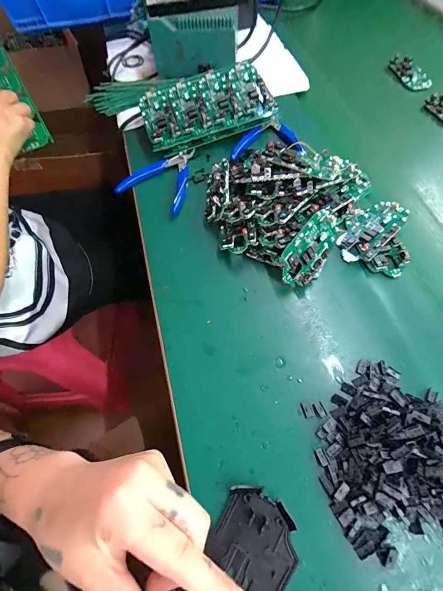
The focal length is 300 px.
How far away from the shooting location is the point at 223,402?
29.7 centimetres

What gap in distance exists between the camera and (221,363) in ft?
1.041

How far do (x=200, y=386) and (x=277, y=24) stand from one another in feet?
2.507

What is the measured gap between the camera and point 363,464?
0.839ft

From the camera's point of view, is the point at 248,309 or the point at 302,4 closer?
the point at 248,309

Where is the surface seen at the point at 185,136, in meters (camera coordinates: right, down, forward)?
(-0.054, -0.237, 0.454)

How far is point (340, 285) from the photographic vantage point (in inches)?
13.81

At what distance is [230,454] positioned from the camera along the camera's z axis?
10.93 inches

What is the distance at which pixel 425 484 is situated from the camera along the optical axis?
0.248 metres

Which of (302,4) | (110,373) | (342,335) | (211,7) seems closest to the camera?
(342,335)

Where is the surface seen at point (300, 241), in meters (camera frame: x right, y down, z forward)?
(0.087, -0.060, 0.337)

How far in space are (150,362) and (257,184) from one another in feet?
2.193

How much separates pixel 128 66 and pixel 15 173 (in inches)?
17.83

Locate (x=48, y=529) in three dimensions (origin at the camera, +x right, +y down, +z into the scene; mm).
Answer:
(-105, 142, 185)

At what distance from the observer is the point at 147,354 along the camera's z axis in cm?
89.8

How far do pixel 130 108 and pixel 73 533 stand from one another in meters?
0.593

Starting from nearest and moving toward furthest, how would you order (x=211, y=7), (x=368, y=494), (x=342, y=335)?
1. (x=368, y=494)
2. (x=342, y=335)
3. (x=211, y=7)

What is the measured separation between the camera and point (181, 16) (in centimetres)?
47.5

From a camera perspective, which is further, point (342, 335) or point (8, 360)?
point (8, 360)

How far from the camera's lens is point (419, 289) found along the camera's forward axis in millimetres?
343

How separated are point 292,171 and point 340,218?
0.087m

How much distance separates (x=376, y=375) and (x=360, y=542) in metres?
0.136

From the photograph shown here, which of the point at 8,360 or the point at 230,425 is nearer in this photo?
the point at 230,425
